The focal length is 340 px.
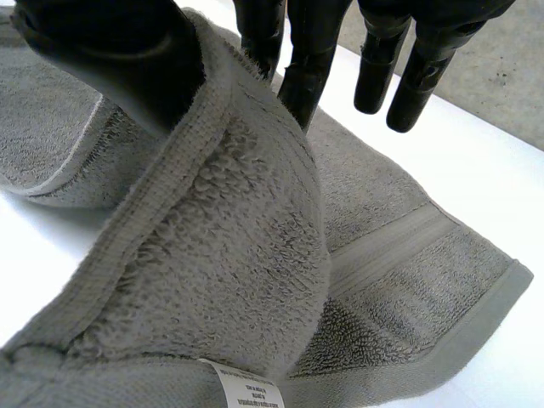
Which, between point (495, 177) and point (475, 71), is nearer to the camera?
point (495, 177)

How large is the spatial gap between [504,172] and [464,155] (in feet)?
0.192

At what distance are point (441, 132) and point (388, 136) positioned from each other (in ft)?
0.395

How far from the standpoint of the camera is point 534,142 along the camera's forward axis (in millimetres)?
567

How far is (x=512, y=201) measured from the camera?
0.432 m

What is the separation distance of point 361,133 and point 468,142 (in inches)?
7.77

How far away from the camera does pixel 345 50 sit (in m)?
0.725

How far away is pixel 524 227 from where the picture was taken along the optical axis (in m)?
0.401

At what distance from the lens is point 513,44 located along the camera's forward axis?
1.786 ft

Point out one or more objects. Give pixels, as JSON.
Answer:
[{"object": "small white label", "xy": [247, 393]}]

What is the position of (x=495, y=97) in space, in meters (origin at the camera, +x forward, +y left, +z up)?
(0.584, -0.400, 0.183)

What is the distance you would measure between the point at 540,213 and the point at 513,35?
31.3 centimetres

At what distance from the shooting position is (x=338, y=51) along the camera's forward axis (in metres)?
0.709

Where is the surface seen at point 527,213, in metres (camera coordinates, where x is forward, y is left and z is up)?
(0.421, -0.328, -0.016)

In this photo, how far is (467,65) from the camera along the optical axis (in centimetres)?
59.9

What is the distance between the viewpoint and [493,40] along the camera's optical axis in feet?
1.838
